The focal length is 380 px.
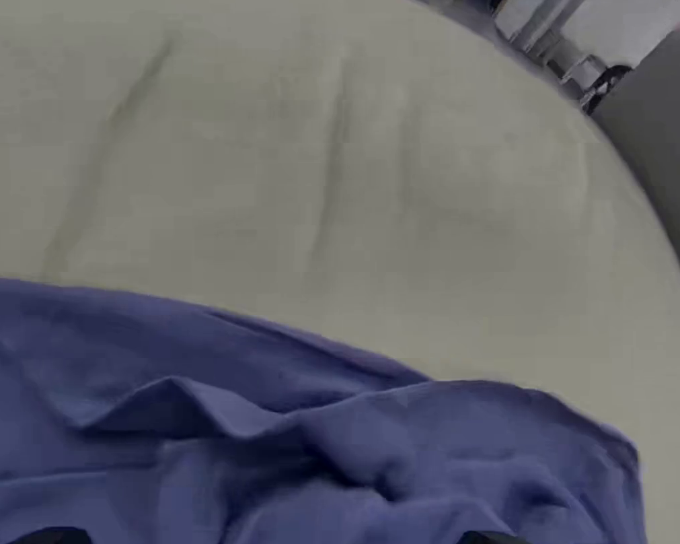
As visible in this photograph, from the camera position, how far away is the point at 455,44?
623 mm

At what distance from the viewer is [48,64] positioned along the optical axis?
7.88 inches

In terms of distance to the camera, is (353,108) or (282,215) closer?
(282,215)

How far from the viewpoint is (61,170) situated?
0.157m

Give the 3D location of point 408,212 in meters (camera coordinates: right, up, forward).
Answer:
(0.044, 0.038, 0.242)

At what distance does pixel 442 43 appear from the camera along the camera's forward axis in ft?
1.915

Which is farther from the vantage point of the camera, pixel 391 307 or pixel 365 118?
pixel 365 118

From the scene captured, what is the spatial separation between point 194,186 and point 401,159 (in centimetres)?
15.4

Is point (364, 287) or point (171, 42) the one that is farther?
point (171, 42)

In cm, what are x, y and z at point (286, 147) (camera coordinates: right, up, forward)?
(-3.0, 7.8, 22.9)

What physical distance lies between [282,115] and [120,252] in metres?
0.150

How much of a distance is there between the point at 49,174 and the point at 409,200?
0.210m

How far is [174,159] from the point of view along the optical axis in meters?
0.189

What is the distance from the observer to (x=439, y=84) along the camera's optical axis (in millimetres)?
422

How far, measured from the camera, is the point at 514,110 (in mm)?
520

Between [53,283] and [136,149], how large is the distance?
8.9 cm

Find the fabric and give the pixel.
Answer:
[261, 538]

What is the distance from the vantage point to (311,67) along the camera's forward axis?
0.310m
